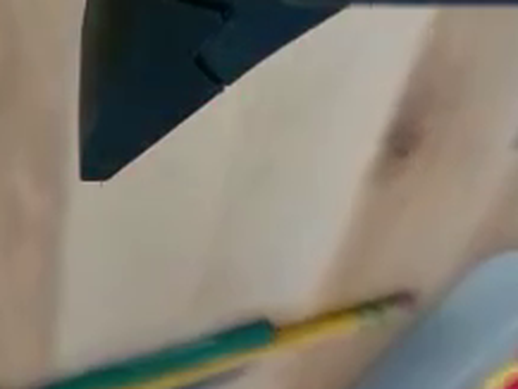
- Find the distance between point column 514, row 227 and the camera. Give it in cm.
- The camera is 28.0 cm from point column 514, row 227.
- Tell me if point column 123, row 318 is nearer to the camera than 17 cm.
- Nope
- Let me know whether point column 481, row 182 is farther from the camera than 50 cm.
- Nope
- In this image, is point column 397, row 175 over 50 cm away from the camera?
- Nope
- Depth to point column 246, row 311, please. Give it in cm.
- The depth is 26.0 cm.
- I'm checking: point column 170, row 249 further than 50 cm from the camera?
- Nope
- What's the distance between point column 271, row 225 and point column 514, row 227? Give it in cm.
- About 8.8 cm.
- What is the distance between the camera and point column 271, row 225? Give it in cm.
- That's 23.8 cm.
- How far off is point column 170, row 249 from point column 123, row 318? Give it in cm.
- Approximately 3.1 cm.
